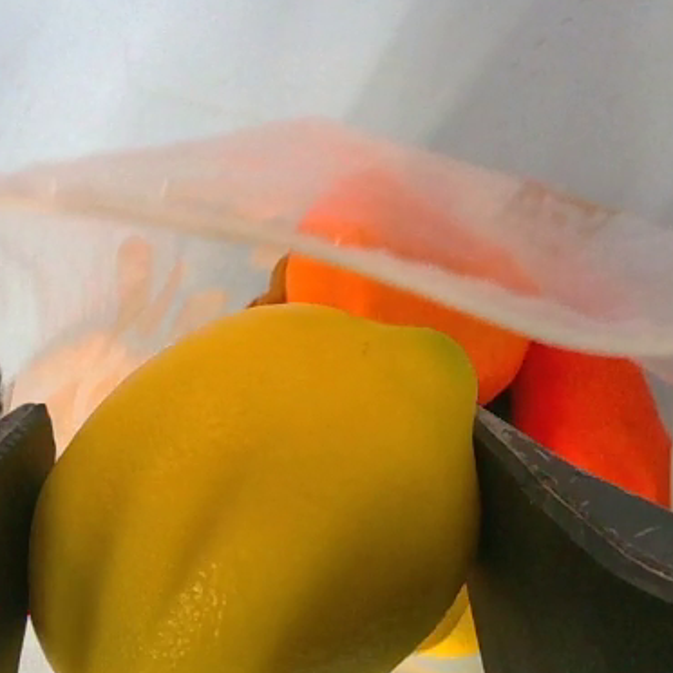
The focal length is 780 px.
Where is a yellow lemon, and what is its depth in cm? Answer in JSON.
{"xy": [255, 534], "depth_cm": 10.9}
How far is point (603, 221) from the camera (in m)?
0.32
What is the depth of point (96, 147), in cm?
45.8
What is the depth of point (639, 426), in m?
0.22
